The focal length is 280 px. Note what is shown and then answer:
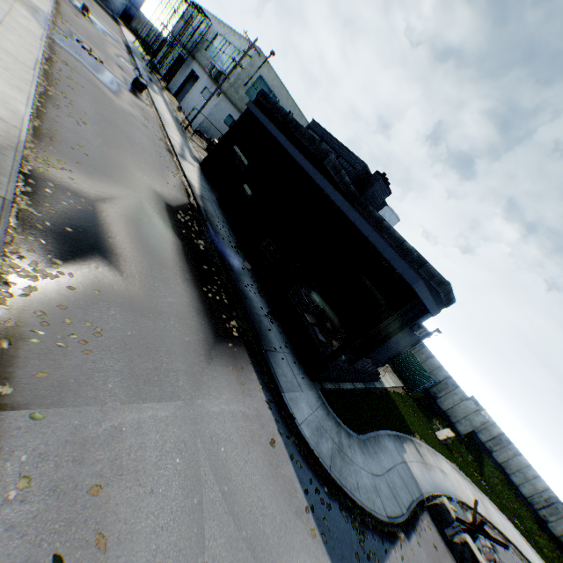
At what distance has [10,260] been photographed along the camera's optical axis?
5.73 m

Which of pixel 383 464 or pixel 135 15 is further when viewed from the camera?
pixel 135 15

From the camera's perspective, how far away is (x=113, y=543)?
413 cm

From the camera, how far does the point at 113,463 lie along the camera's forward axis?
15.7ft

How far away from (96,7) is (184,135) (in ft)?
101

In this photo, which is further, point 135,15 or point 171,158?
point 135,15

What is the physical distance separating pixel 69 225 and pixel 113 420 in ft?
17.8

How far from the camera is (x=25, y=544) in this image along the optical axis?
3502mm

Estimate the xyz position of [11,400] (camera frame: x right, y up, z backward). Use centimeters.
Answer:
(-413, -183, -432)

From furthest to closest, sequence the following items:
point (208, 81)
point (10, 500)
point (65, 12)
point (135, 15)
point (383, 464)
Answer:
1. point (135, 15)
2. point (208, 81)
3. point (65, 12)
4. point (383, 464)
5. point (10, 500)

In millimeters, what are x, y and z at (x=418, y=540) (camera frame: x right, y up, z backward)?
(5099, -9656, -10492)

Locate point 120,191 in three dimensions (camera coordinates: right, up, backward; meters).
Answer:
(-6.22, 3.47, -10.84)

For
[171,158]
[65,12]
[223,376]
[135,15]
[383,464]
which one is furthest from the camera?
[135,15]

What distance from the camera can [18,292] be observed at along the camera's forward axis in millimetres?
5465

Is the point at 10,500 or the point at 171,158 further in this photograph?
the point at 171,158

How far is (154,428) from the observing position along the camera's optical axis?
571 centimetres

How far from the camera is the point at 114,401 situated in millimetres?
5477

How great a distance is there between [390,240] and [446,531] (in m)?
14.1

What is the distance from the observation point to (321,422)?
34.2 feet

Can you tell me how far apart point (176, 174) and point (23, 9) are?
11.5 meters

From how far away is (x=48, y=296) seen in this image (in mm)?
5867

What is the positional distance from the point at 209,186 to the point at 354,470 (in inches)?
735

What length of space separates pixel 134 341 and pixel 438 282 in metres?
13.3
